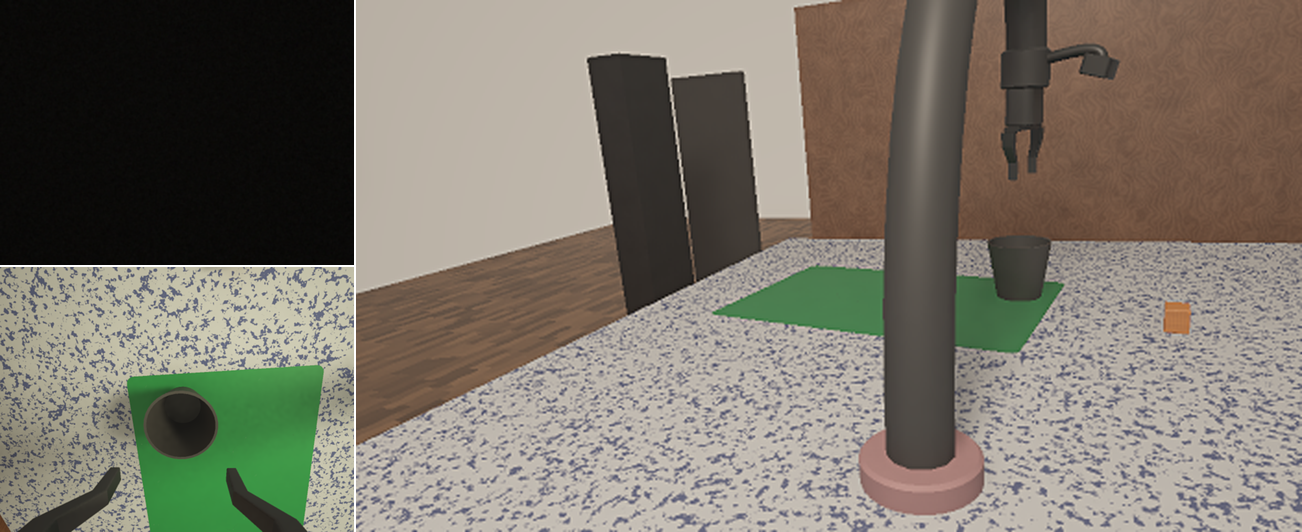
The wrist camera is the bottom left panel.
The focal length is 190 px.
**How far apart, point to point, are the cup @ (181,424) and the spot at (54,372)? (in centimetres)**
Approximately 19.4 cm.

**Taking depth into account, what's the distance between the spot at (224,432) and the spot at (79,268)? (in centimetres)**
Approximately 29.3 cm.

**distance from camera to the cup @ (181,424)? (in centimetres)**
Approximately 29.4 cm.

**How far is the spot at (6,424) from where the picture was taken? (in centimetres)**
Approximately 31.8 cm.

